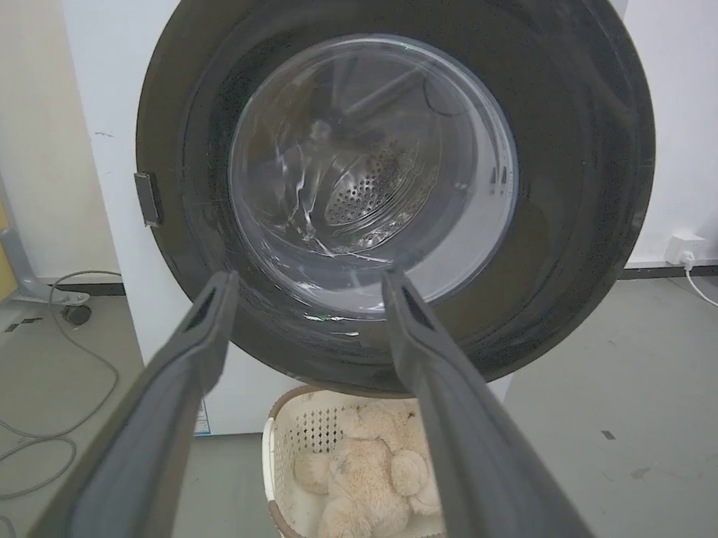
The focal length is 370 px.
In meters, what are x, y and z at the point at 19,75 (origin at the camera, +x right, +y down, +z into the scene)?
(-0.789, -0.456, 0.729)

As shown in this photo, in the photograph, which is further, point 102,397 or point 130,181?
point 102,397

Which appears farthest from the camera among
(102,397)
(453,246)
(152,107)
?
(102,397)

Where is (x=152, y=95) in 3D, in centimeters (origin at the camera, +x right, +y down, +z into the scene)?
(-20.5, -17.4, 33.6)

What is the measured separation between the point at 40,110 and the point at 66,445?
767 millimetres

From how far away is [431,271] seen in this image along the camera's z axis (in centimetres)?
49.5

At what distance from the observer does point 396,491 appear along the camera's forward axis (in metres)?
0.502

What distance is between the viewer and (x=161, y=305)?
0.488 metres

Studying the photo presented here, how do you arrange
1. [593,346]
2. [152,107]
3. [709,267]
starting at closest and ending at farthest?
[152,107], [593,346], [709,267]

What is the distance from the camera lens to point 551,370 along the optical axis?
897mm

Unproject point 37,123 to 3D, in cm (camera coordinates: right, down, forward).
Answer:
(-78.8, -35.8, 78.3)

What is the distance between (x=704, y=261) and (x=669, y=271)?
14.1 cm

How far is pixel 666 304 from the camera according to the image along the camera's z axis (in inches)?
46.42

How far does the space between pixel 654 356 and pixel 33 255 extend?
65.98 inches

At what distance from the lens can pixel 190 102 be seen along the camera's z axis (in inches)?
13.97

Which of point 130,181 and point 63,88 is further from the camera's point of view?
point 63,88

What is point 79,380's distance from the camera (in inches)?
29.14

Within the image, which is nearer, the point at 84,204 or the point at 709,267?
the point at 84,204

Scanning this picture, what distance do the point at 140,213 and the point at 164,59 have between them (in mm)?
186

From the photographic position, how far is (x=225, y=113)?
0.381 m

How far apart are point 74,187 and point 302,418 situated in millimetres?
849

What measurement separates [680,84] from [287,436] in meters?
1.320

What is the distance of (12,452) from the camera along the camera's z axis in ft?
1.907
